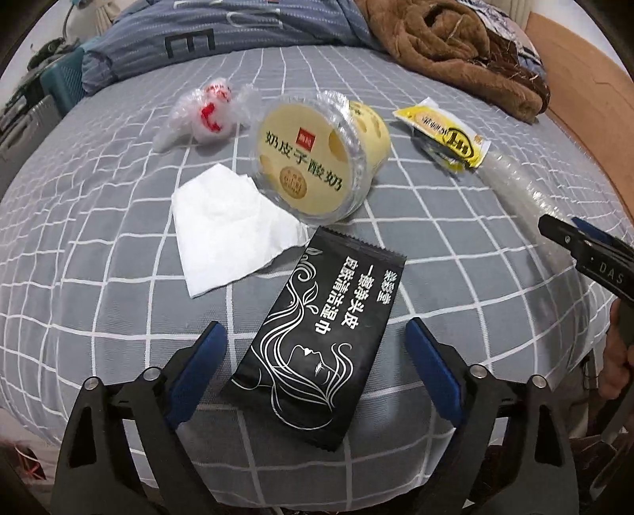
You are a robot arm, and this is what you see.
**Calculate the distance from point (271,337) to point (187,272). I need it in cm.**
~6.4 centimeters.

**Depth estimate for point (121,297), please. I need it in cm.**
~11.6 centimeters.

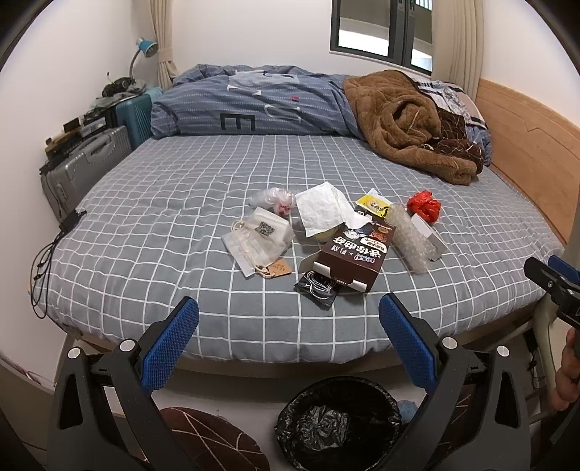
**Calculate the distance from point (142,291) to point (342,199). I need it in cm.**
~38.4 centimeters.

**Depth estimate for point (342,199), please. I need it in cm.**
~40.0 centimeters.

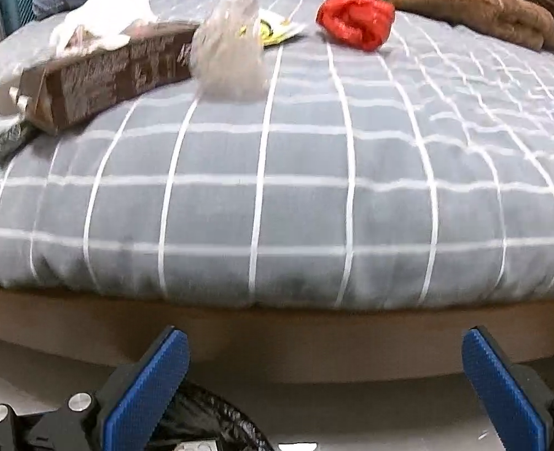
**Calculate the distance from point (93,124) to point (466,268). I need it in cm.**
~26.2 centimeters.

**Depth estimate for point (93,124), please. I need it in cm.**
~21.1 centimeters.

